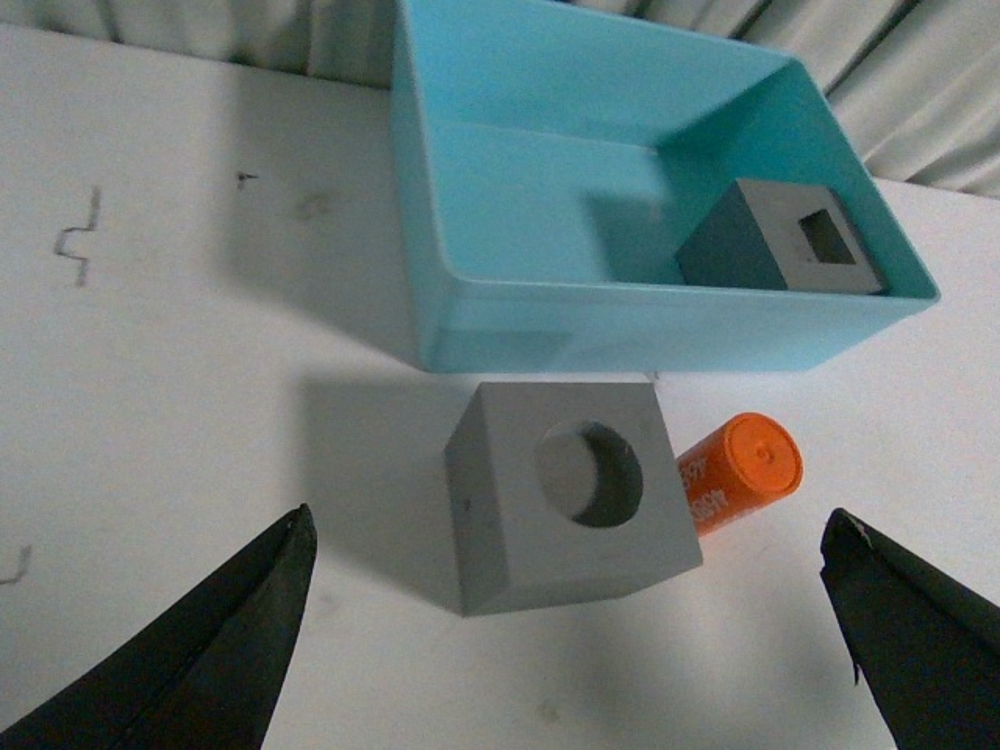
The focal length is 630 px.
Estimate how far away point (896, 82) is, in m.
0.51
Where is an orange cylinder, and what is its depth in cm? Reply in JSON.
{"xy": [744, 467], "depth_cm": 29.5}
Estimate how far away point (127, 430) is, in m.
0.30
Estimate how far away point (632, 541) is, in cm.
25.7
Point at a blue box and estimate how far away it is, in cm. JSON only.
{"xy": [567, 139], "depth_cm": 50.5}
